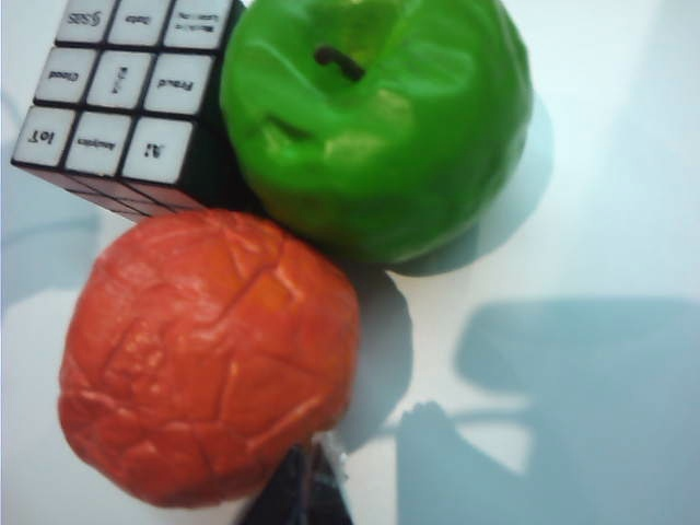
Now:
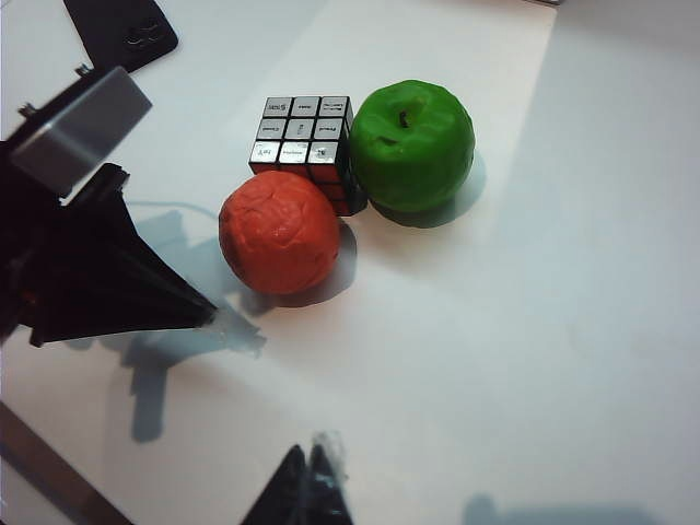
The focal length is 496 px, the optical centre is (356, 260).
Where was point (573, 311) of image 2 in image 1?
out of view
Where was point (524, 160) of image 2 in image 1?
[647, 122]
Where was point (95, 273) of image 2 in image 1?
out of view
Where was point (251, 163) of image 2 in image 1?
[15, 164]
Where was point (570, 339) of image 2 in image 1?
out of view
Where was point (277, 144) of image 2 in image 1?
[69, 118]
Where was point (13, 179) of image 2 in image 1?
out of view
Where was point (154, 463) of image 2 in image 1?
out of view
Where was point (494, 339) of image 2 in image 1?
out of view
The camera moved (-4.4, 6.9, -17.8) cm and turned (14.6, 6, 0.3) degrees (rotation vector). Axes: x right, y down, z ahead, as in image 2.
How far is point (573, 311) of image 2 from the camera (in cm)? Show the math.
Match in image 1: out of view, so can't triangulate
Depth: about 29.4 cm
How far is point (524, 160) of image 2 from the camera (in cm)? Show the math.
Match in image 1: (647, 122)
Lens distortion: small
Corrected for the turn = (647, 122) rotated by (-14.6, -6, -0.3) degrees = (572, 254)
Parallax in y = 254 - 160 = 94 px
Pixels from centre = 254 - 260 = -6 px
Depth = (focal length * move down - pixels from centre * move ahead) / parallax = (496 * 6.9 - (-6) * (-17.8)) / 94 = (3422.4 - 106.8) / 94 = 3315.6 / 94 = 35.3 cm
